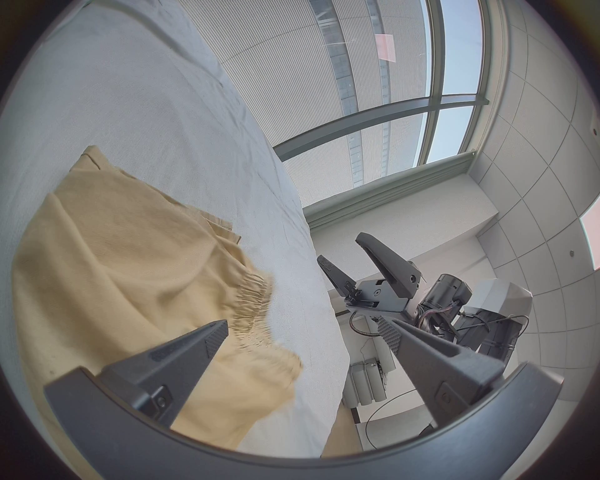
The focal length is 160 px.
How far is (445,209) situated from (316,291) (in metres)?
2.124

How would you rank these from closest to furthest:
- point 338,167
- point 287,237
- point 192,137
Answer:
point 192,137
point 287,237
point 338,167

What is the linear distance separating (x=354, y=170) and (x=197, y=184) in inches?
65.84

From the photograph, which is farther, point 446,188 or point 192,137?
point 446,188

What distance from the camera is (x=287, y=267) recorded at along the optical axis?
435mm

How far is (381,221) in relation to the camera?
1849 millimetres

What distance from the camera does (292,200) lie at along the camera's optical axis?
0.950m

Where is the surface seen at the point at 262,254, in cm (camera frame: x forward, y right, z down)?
(32.6, -7.7, 3.0)

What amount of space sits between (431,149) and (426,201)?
26.64 inches

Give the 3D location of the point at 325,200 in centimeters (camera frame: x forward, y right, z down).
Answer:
(173.4, 27.2, -43.3)

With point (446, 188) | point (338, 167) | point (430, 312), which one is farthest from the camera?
point (446, 188)

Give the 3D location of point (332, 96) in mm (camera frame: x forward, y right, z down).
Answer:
(968, 246, -1095)

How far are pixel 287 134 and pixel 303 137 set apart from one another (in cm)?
13.6

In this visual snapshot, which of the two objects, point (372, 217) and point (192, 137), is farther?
point (372, 217)

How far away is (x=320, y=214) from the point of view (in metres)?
1.816

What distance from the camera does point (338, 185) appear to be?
67.15 inches

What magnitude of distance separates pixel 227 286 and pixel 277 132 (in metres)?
1.342

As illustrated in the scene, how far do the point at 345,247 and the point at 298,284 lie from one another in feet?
4.997

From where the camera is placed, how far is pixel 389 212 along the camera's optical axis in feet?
6.069

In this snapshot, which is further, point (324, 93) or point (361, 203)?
point (361, 203)

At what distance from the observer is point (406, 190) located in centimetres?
173.9

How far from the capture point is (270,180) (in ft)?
2.055

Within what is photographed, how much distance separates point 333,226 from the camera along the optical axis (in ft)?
6.597
